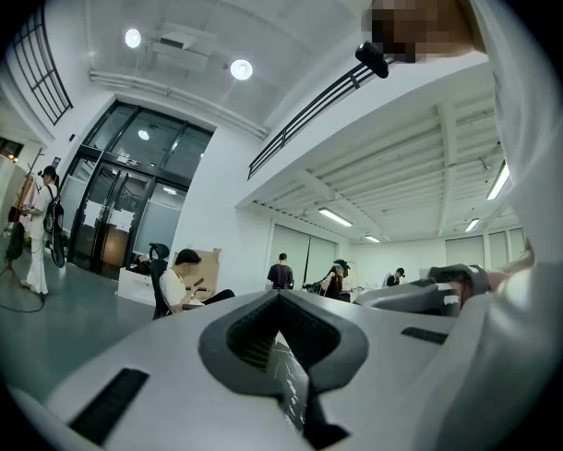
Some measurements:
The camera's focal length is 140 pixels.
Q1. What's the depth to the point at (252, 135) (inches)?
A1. 156.0 inches.

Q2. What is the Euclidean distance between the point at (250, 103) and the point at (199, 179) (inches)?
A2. 106.1 inches.

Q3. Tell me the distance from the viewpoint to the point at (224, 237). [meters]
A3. 3.170 meters.

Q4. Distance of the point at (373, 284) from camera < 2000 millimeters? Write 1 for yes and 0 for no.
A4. 0

